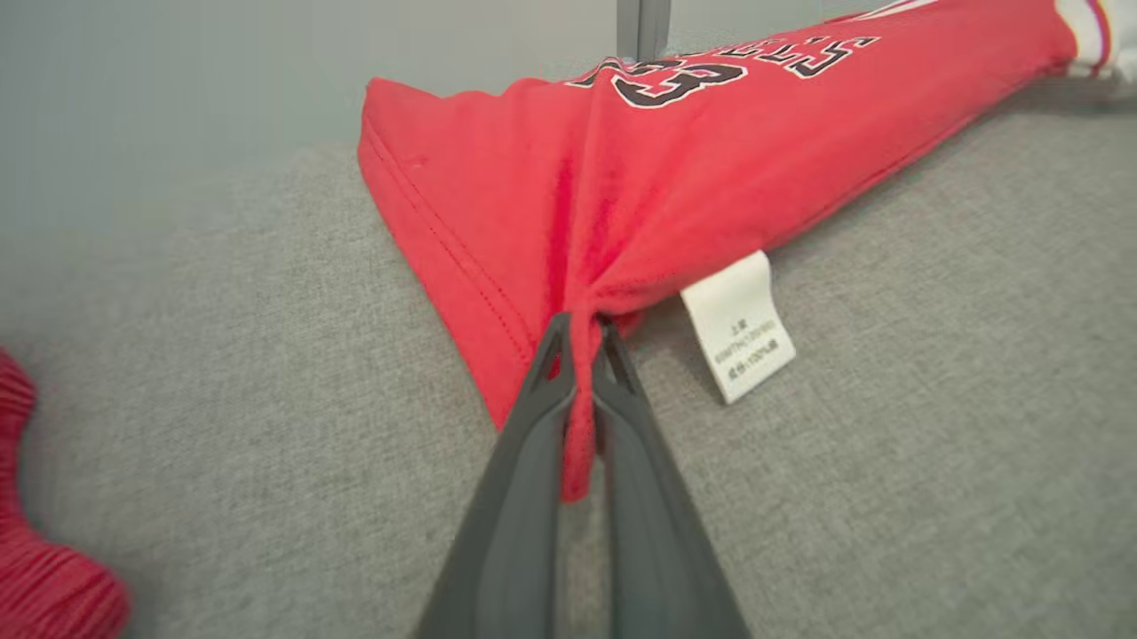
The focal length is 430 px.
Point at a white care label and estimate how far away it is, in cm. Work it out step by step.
Location: (739, 326)
Edge pixels: (722, 272), (763, 380)
Size in pixels = √((763 - 722)² + (380 - 272)²) = 116 px
Physical size ≈ 2.9 cm
Depth = focal length · physical size / size in pixels = 430 · 2.9 / 116 = 10.8 cm
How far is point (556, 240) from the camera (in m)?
0.143
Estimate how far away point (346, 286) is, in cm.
14.1
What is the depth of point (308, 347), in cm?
12.7
